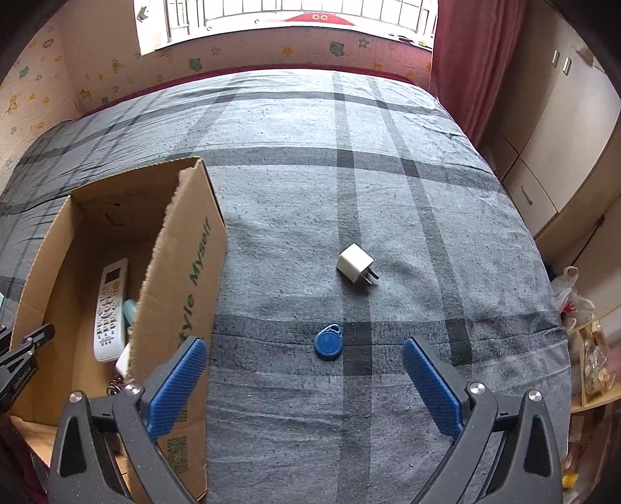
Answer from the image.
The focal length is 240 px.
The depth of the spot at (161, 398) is 6.4 centimeters.
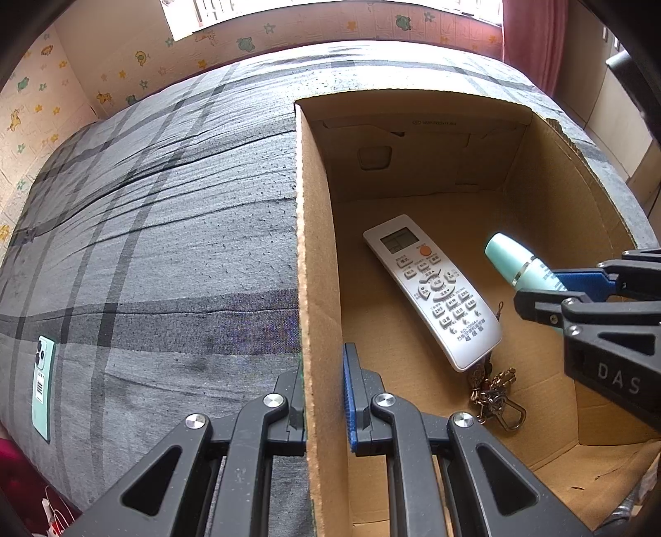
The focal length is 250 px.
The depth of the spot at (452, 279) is 16.9 centimeters.
